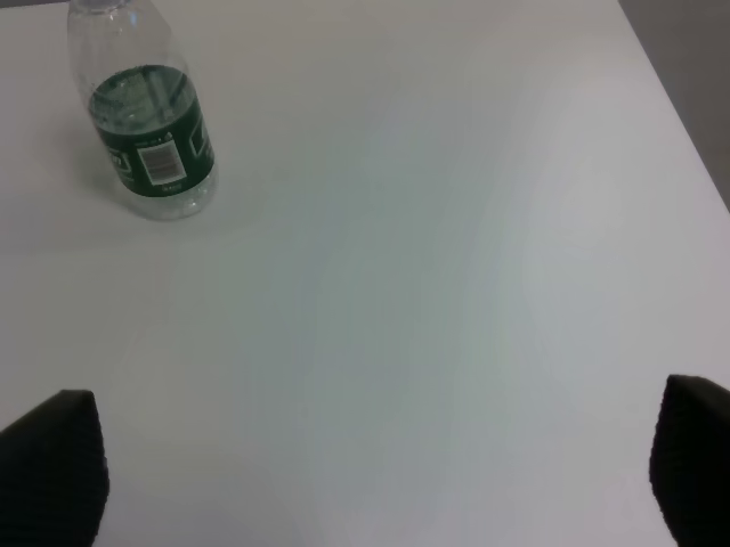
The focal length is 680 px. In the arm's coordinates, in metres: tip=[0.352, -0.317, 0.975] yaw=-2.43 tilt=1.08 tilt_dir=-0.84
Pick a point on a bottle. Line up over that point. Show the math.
Bottle: at (151, 131)
Spot straight below the gripper: below the image
Gap right in the image ~ -0.123 m
Gap up in the image ~ 0.248 m
Image right, in the arm's axes = (cos(yaw), sin(yaw)) = (cos(-2.43), sin(-2.43)) = (-0.757, -0.653)
Image up, in the arm's axes = (-sin(yaw), cos(yaw)) = (0.653, -0.757)
Move = gap right * image right + gap up * image up = -0.123 * (-0.757, -0.653) + 0.248 * (0.653, -0.757) = (0.255, -0.107) m
Goal = tip + move = (0.352, -0.317) + (0.255, -0.107) = (0.607, -0.424) m
Length of the move = sqrt(0.255**2 + (-0.107)**2) = 0.277 m
Lined up before the move (within 0.02 m)? 0.277 >= 0.02, so no
